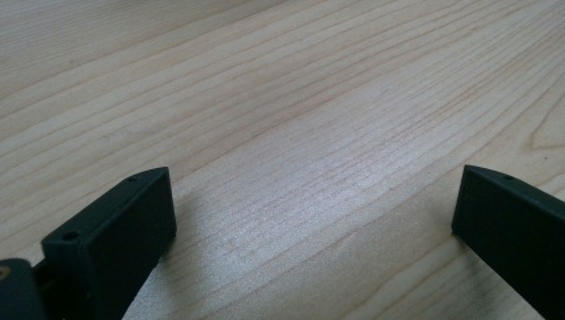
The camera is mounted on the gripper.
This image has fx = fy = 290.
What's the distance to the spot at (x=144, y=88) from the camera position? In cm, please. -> around 15.7 centimetres
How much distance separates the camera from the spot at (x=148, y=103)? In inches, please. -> around 6.0 inches
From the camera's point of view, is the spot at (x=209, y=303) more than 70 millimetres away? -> yes
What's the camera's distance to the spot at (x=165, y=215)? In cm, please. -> around 8.7 centimetres
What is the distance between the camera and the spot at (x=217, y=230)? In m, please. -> around 0.122 metres
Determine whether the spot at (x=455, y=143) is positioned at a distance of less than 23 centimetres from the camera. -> yes
